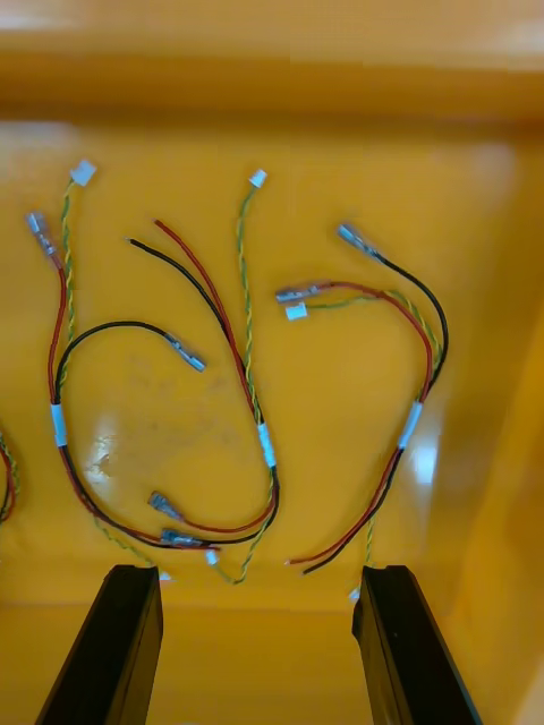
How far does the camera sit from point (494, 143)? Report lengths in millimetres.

Approximately 158 mm.

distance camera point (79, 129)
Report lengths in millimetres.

Approximately 157 mm.

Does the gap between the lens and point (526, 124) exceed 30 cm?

Nope.

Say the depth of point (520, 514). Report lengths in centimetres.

Approximately 20.3 cm.

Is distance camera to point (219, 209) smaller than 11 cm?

Nope.

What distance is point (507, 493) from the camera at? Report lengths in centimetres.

Approximately 21.4 cm.

